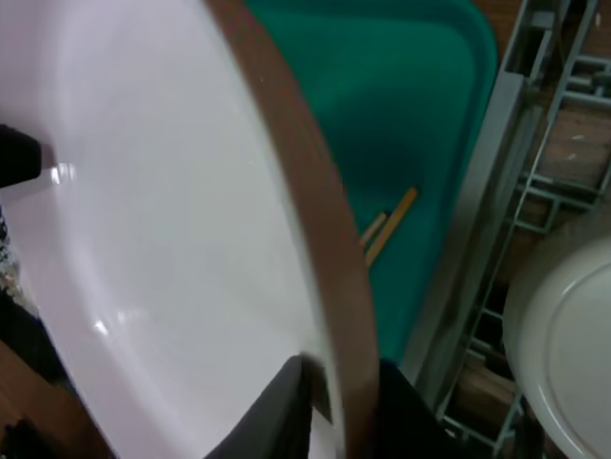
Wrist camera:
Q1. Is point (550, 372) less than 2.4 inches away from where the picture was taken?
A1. no

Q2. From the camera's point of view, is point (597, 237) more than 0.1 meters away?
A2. yes

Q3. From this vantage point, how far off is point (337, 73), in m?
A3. 0.295 meters, roughly.

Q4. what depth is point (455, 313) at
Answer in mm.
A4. Around 183 millimeters.

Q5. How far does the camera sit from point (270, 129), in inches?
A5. I'd say 2.3 inches.

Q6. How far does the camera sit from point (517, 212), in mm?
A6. The camera is 217 millimeters from point (517, 212).

